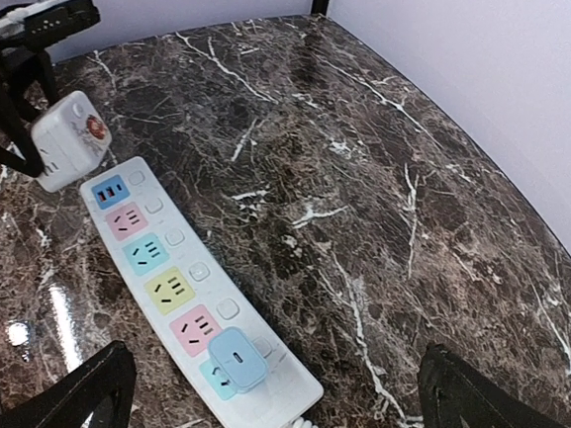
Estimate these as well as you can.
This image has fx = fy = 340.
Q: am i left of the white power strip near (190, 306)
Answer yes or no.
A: no
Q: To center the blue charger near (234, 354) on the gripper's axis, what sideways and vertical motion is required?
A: 2.9cm to the left, then 9.4cm down
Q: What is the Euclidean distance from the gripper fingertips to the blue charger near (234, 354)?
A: 12.5cm
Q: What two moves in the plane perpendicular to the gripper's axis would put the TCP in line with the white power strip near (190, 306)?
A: 7.1cm to the left, then 10.7cm down
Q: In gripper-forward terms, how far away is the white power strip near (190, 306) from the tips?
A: 13.3cm
